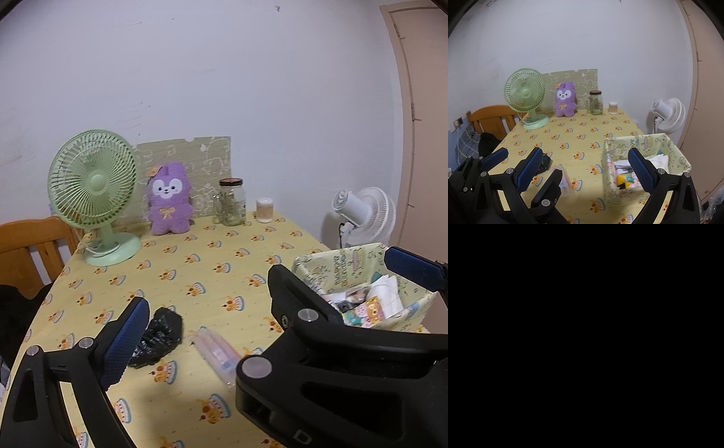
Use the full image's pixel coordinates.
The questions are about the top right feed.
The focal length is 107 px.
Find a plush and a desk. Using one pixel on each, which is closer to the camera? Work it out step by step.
Plush: at (566, 99), depth ≈ 61.8 cm
Desk: at (579, 132), depth ≈ 48.0 cm
Depths: 48.0 < 61.8
Closer: desk
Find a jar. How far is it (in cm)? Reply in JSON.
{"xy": [595, 103], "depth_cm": 62.1}
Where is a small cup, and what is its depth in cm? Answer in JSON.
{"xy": [613, 108], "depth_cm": 62.9}
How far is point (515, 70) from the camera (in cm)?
59.8
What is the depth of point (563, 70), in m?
0.637
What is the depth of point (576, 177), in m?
0.267
